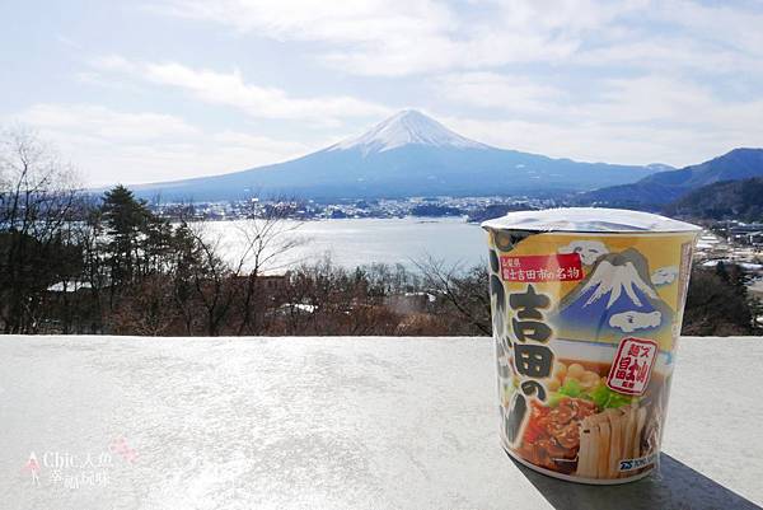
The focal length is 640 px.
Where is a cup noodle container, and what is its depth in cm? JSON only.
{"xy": [586, 336], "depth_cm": 27.7}
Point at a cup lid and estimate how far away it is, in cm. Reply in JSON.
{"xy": [588, 220], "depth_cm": 27.8}
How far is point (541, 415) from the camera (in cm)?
27.9
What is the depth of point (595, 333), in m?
0.277
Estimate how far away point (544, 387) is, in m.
0.278
